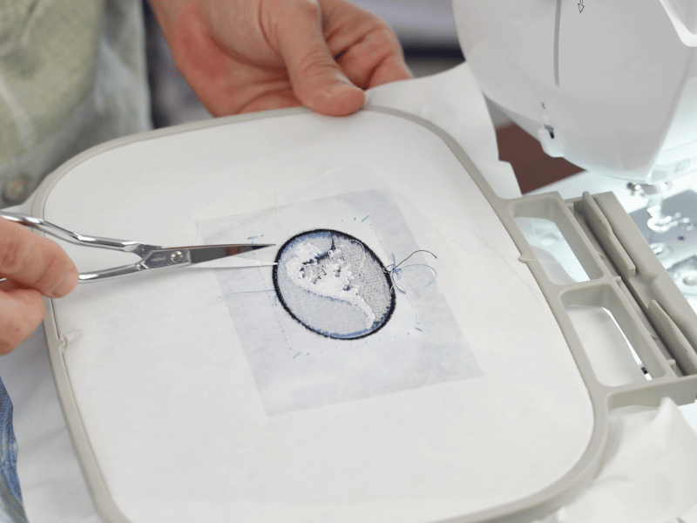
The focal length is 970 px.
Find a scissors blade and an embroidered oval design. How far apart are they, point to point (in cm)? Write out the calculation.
Scissors blade: at (193, 255), depth ≈ 38.4 cm
Embroidered oval design: at (333, 284), depth ≈ 38.5 cm
Gap across the image ≈ 5.6 cm
Depth gap = 38.5 - 38.4 = 0.1 cm
Straight-line distance = √(gap across the image² + depth gap²) = √(5.6² + 0.1²) = 5.6 cm
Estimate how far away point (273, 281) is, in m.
0.383
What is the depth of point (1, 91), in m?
0.471
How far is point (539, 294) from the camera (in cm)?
37.5
